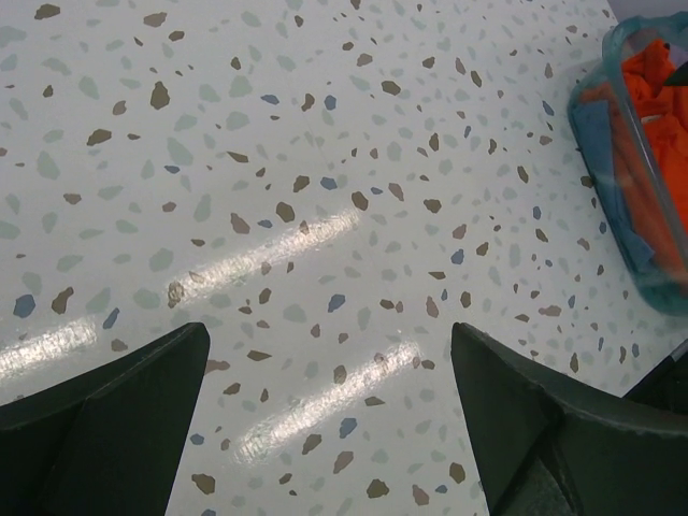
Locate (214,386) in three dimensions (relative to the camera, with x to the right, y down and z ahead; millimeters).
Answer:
(-103, 94, 314)

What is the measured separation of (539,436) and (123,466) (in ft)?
0.29

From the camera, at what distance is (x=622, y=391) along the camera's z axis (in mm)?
456

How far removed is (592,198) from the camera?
497 mm

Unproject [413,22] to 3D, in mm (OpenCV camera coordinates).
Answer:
(68, -259, 450)

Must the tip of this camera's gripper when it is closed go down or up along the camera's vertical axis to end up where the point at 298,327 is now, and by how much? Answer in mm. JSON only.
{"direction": "down", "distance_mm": 30}

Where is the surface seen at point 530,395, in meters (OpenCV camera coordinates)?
(0.037, 0.027, 0.086)

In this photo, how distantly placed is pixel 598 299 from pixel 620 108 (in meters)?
0.20

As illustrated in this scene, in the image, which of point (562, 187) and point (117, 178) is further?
point (562, 187)

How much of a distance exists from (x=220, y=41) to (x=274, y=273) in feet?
0.70

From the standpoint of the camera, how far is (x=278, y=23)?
0.39 metres

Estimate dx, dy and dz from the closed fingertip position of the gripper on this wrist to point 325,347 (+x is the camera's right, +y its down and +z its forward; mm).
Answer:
(-13, 47, 201)

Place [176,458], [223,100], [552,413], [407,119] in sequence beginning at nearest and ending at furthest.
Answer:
[552,413], [176,458], [223,100], [407,119]

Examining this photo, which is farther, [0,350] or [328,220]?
[328,220]

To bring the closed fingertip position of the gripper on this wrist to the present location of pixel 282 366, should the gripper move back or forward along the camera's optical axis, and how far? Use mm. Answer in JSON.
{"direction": "forward", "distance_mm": 186}

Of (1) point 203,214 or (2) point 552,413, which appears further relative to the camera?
(1) point 203,214

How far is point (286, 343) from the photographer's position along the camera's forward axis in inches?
13.35

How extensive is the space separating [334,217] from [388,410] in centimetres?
17.3

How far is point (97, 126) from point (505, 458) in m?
0.35

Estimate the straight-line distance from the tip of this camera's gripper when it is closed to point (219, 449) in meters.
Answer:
0.21

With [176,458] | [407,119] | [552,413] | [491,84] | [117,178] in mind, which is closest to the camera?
[552,413]

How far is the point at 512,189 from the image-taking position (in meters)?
0.45

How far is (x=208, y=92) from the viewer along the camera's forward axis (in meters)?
0.35

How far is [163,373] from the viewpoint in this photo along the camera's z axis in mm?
111

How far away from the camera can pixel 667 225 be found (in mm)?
431

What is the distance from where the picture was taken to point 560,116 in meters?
0.50

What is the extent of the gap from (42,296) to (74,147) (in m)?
0.11
